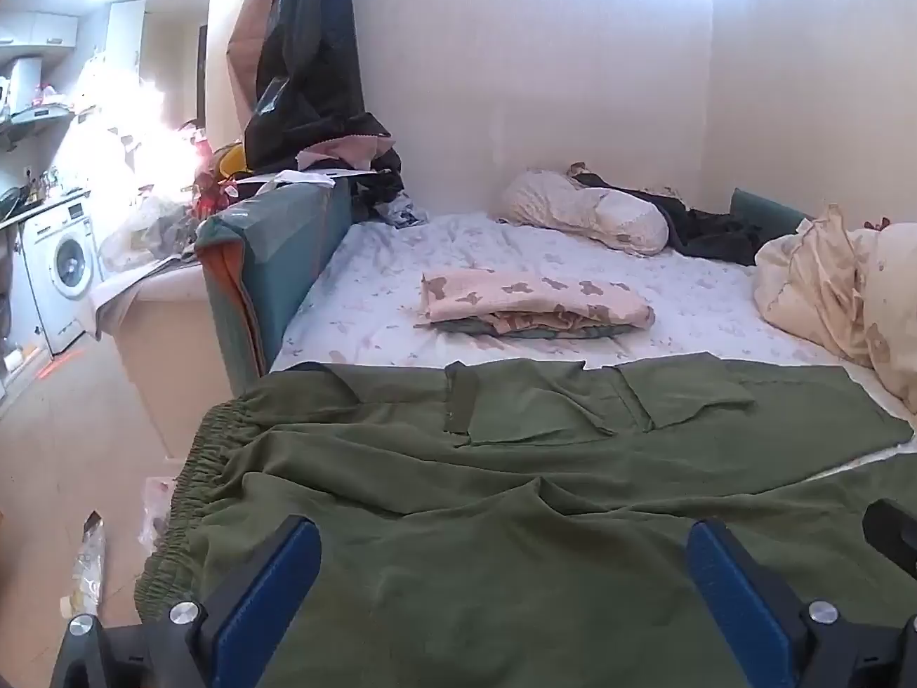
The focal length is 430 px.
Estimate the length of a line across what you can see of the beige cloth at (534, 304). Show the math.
Physical size ≈ 36.1 cm
Edge pixels: (422, 296), (654, 313)
Apparent size = √((654 − 422)² + (313 − 296)²) = 233 px
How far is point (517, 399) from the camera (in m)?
0.507
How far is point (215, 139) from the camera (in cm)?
115.1
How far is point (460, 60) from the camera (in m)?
1.237
